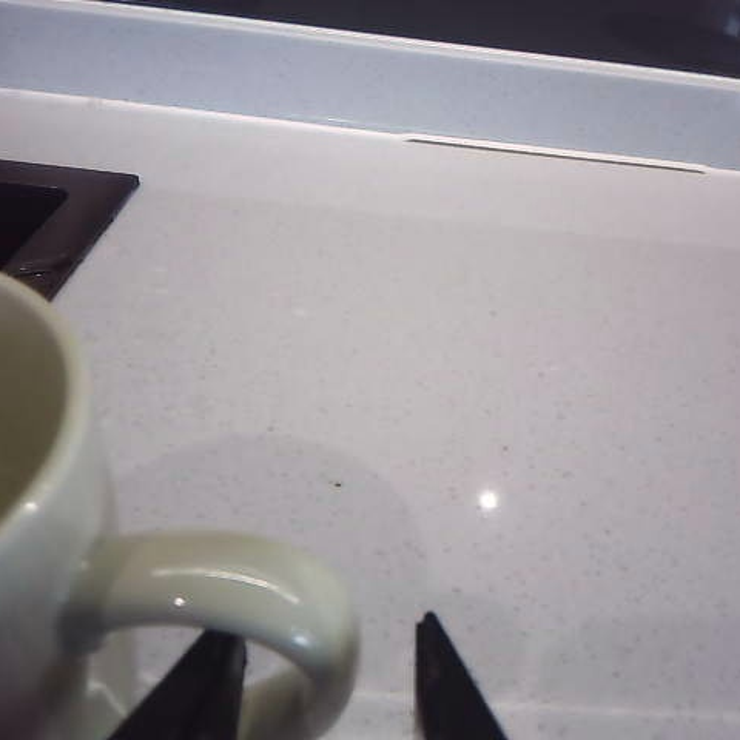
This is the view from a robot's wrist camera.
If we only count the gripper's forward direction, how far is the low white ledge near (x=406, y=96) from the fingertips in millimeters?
389

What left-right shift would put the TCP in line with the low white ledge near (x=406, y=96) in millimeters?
5 right

